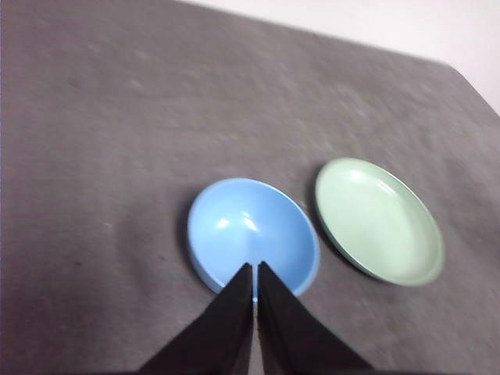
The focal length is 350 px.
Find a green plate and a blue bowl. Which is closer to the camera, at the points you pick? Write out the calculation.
Green plate: pixel (379, 224), depth ~ 50.5 cm
Blue bowl: pixel (242, 222), depth ~ 40.1 cm
Depths: 40.1 < 50.5
Closer to the camera: blue bowl
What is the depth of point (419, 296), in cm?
45.9
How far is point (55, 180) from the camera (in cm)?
35.7
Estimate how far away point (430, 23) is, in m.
0.919
